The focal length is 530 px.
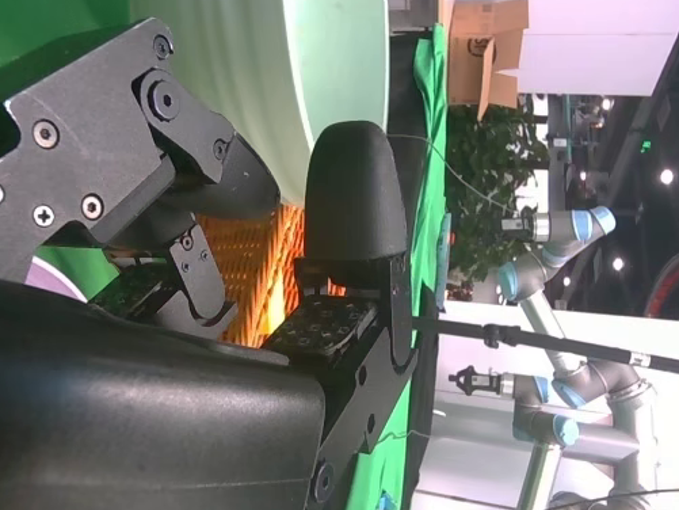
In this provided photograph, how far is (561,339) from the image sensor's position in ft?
2.856

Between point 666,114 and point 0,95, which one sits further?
point 666,114

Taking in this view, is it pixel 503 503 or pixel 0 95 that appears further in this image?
pixel 503 503

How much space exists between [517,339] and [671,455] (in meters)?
1.321

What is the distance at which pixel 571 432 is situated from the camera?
135.9 cm

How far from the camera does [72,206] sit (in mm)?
89

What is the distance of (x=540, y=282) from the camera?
1612 mm

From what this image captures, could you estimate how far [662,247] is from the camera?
4.912 m

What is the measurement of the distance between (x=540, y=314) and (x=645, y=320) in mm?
596

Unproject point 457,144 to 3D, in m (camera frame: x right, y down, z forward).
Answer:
(0.935, -0.877, 4.209)

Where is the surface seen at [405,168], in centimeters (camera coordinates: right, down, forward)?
(13.9, -18.1, 111.4)

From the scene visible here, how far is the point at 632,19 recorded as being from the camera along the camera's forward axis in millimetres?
2280

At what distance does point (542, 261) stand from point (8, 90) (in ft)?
5.068

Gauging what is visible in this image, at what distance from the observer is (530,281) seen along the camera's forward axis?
5.260ft

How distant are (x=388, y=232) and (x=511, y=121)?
4429 millimetres

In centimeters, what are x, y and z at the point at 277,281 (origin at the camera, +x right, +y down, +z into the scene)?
(-3.9, 1.6, 32.7)

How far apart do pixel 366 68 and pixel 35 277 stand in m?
0.288

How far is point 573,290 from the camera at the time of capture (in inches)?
219.49

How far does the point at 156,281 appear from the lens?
15.6 cm

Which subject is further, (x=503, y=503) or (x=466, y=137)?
(x=466, y=137)

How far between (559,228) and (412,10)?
120.7 cm

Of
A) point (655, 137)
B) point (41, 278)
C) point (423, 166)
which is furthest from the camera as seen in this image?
point (655, 137)

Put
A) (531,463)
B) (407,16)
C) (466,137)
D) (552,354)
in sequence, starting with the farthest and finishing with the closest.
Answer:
(466,137), (407,16), (552,354), (531,463)
